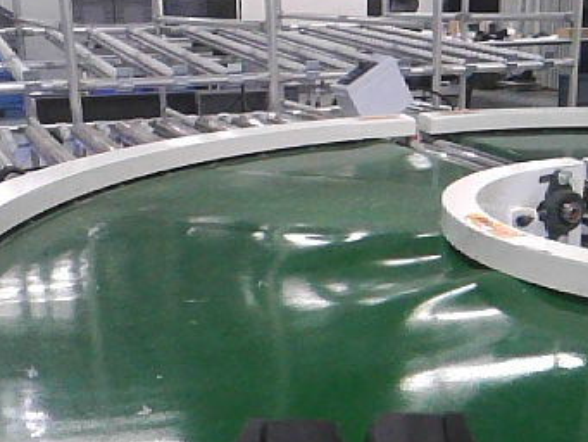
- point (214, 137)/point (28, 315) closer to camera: point (28, 315)
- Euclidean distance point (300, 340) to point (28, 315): 23.7 cm
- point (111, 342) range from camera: 66.4 cm
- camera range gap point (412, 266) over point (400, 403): 27.7 cm
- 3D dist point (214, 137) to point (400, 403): 92.0 cm
